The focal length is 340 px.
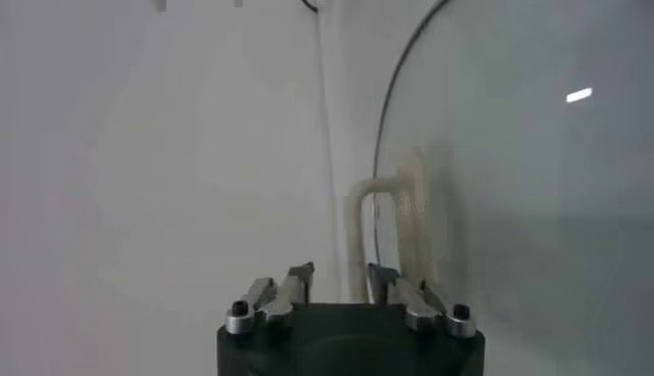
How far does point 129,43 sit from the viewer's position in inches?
19.89

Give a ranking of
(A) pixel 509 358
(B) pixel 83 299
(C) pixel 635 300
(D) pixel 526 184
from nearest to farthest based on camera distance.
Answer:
(C) pixel 635 300
(D) pixel 526 184
(A) pixel 509 358
(B) pixel 83 299

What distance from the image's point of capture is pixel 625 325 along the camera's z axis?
4.77 inches

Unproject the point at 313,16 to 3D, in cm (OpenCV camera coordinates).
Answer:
(-2.7, -29.7, 57.8)

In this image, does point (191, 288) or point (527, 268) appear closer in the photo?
point (527, 268)

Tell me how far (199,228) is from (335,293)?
0.792 ft

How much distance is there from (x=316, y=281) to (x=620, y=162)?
479 mm

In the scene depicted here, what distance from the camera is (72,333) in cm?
46.3

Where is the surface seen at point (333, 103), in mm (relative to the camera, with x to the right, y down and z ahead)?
(7, -126, 497)

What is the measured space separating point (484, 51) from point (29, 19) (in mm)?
609

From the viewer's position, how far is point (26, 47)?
1.536ft

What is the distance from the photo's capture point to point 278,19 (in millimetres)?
565

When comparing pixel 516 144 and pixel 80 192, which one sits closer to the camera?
pixel 516 144

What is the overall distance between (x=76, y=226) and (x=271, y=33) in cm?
41.8

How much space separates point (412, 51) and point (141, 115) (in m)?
0.426

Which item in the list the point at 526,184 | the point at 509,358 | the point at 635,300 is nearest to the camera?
the point at 635,300

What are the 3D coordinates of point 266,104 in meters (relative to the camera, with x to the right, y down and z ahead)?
(-0.103, -0.138, 0.550)

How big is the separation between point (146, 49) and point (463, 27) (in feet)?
1.617

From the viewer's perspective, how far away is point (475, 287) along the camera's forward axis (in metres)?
0.204

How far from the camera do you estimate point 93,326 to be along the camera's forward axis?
470 millimetres

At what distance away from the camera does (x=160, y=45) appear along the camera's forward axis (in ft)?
1.695

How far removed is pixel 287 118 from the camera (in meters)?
0.557
